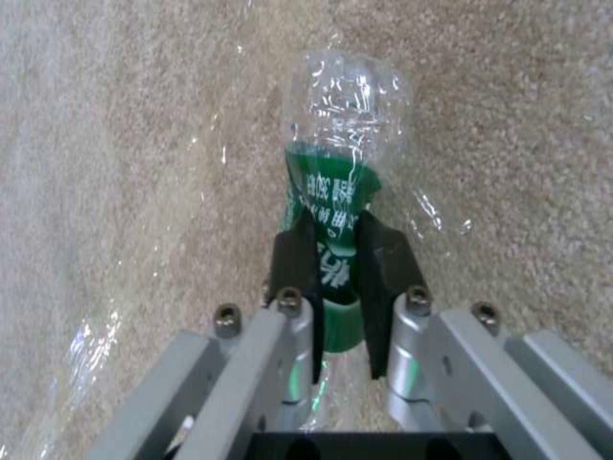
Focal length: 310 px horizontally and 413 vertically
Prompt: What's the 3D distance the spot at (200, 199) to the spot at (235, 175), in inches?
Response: The distance is about 1.4 in.

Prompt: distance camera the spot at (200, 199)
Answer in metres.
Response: The depth is 0.232 m.

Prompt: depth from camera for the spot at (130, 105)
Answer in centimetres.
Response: Roughly 27.1 cm.

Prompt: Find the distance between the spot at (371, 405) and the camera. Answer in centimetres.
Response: Depth: 16.4 cm.

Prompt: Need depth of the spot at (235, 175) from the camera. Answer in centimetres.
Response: It's 21.5 cm away.

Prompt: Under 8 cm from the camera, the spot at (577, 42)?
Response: no

